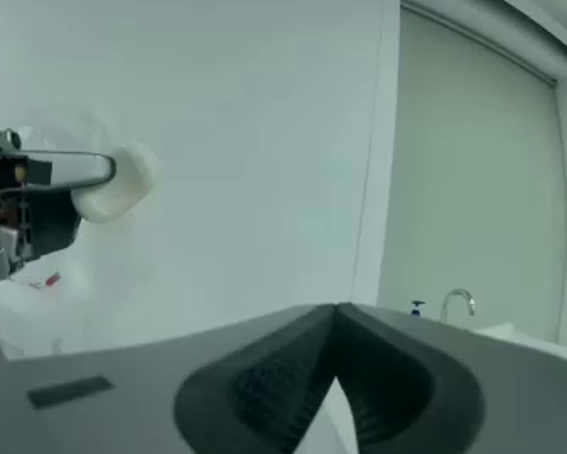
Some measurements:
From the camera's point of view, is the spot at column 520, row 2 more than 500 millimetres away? yes
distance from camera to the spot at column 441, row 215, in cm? approximately 105.8 centimetres
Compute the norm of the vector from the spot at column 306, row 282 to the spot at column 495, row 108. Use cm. approximately 149.8 centimetres
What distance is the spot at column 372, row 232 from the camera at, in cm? approximately 85.5 centimetres
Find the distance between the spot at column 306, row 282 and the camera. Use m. approximately 0.840 metres
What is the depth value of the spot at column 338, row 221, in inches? approximately 33.3 inches
